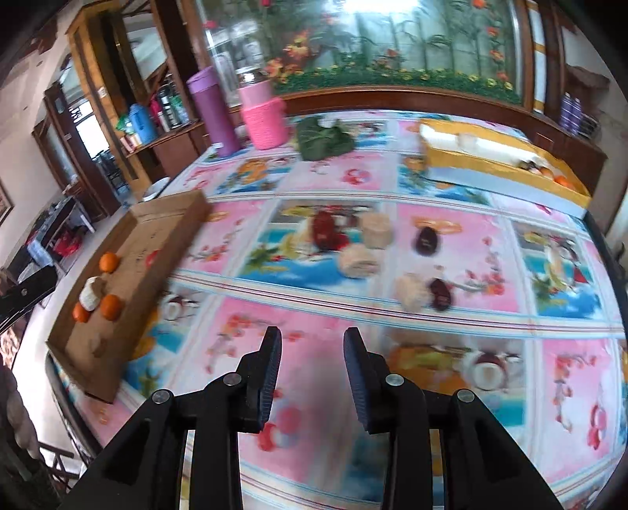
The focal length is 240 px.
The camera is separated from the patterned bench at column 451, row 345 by 14.9 centimetres.
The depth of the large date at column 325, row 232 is 21.7 centimetres.
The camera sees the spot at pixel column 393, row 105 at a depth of 94.3 centimetres.
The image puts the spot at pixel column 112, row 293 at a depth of 25.9 centimetres.
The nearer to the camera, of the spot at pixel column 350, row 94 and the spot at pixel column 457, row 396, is the spot at pixel column 457, row 396.
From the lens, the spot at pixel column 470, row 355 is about 14.0 centimetres away.
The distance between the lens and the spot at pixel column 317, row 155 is 36.2 centimetres.
